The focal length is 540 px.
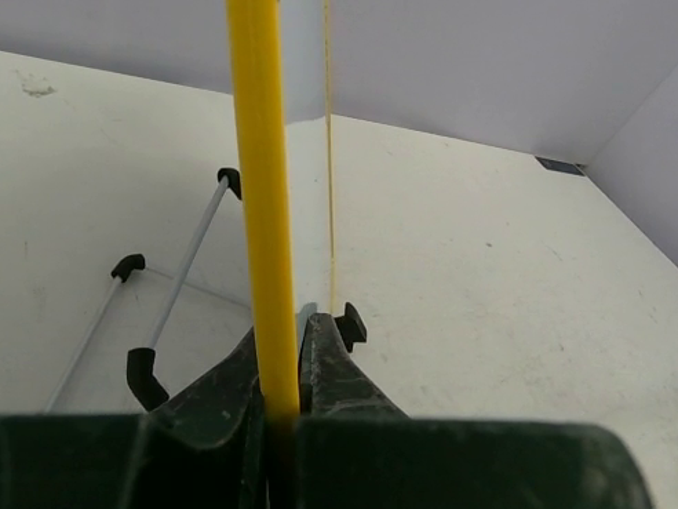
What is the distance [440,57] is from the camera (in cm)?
68.3

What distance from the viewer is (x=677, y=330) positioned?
0.665m

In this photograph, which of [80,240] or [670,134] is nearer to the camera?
[80,240]

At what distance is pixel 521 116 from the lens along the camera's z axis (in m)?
0.822

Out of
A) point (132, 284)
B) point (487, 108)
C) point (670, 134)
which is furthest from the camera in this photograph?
point (670, 134)

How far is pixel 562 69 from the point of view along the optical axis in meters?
0.780

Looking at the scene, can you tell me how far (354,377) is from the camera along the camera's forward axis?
9.8 cm

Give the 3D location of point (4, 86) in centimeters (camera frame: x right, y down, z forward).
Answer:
(-28.1, -14.2, 44.1)

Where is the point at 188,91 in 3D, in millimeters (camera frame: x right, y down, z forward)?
(-159, -171, 563)

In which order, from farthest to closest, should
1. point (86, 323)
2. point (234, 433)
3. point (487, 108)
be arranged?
point (487, 108)
point (86, 323)
point (234, 433)

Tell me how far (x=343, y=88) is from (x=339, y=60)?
4.1cm

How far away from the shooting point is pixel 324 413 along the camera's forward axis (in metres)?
0.080

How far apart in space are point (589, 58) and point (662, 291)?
1.114 ft

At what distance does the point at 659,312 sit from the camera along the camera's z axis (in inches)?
26.72

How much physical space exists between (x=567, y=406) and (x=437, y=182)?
304mm

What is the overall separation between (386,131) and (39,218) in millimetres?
456

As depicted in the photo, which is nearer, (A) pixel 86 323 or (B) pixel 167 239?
(A) pixel 86 323

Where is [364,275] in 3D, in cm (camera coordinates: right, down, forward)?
(2.2, 1.8, 47.3)

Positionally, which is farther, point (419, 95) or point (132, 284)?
point (419, 95)

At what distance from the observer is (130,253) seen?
0.373 meters

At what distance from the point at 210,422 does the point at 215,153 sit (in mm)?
456

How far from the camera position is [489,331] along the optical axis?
494 millimetres

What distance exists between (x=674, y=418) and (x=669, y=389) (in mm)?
41
